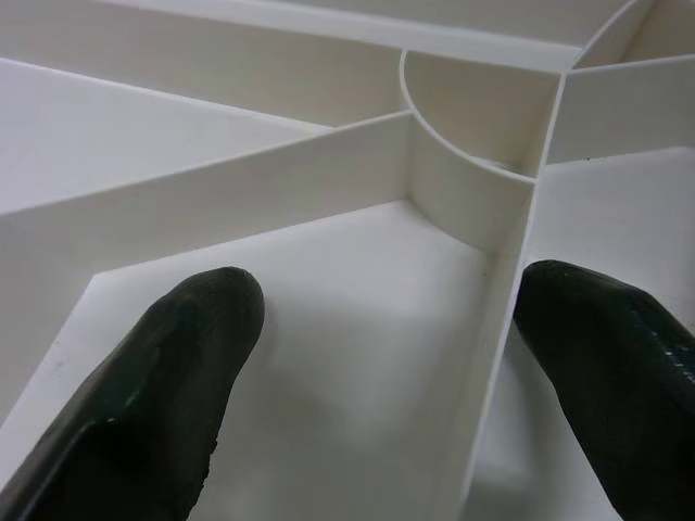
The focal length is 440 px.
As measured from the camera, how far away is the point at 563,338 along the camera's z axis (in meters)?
0.080

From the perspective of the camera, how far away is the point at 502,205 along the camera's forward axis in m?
0.093

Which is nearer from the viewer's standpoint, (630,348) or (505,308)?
(630,348)

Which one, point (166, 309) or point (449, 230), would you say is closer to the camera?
point (166, 309)

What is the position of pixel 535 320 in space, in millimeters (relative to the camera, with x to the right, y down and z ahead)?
(36, 12, 86)

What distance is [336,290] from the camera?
11.6 centimetres

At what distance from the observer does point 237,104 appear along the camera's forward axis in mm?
148

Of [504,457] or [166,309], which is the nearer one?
[166,309]

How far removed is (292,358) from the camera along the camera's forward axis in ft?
0.354

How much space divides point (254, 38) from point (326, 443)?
11.1 centimetres

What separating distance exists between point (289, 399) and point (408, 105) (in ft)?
0.239

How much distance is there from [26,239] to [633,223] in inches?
6.11

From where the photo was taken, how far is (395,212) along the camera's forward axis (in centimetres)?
12.5

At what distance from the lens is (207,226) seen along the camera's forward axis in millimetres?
119

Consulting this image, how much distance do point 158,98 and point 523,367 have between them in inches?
5.92

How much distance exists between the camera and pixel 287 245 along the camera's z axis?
12.2 centimetres

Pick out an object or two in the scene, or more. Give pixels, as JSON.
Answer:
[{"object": "rib", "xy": [494, 325]}]

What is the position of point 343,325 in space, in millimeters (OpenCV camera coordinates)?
(-3, 17, 111)
